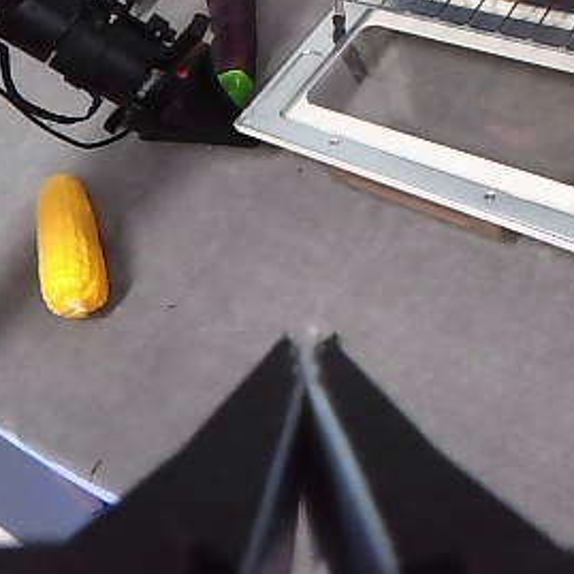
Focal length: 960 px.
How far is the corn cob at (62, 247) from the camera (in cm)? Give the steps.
True size ≈ 4.4 cm
Edge pixels: (38, 251), (101, 242)
Size in pixels = sqrt((101 - 38)^2 + (251 - 242)^2) = 64 px
Distance = focal length * true size / size in pixels = 960 * 4.4 / 64 = 66.0 cm
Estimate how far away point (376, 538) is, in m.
0.081
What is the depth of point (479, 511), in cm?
8.5
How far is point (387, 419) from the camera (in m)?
0.103
